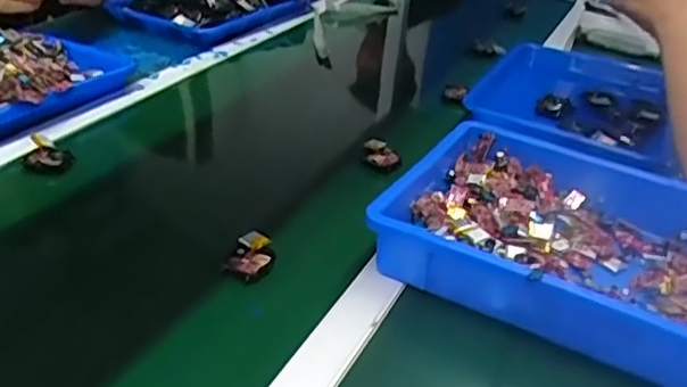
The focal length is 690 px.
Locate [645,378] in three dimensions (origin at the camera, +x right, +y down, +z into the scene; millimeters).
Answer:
(220, 135, 501)

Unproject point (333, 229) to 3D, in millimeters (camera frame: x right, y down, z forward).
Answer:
(-10, 39, 741)

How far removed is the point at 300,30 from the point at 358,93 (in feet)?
2.56

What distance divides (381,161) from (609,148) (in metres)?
0.27

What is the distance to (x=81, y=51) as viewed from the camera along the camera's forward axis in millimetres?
933

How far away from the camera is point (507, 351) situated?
1.787ft

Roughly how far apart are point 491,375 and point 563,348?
59 mm

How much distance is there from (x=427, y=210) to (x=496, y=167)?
11.7cm

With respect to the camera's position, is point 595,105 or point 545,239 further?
point 595,105

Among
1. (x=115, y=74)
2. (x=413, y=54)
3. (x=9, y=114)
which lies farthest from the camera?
(x=413, y=54)

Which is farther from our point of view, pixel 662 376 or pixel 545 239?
pixel 545 239

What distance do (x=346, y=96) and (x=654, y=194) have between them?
1.49 metres

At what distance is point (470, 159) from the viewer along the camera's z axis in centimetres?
73.4

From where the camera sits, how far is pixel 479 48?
3.691ft

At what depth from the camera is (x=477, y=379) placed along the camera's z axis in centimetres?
54.0

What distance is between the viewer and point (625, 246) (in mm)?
655

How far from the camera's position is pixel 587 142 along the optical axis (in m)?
0.80

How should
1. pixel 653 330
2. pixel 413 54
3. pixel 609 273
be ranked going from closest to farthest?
1. pixel 653 330
2. pixel 609 273
3. pixel 413 54

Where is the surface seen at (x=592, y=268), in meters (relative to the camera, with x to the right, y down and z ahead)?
(0.221, 0.066, 0.613)

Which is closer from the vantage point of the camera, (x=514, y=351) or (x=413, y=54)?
(x=514, y=351)

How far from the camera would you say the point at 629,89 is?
99.1 cm

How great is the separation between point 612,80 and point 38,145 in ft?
2.55

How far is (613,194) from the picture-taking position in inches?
27.45
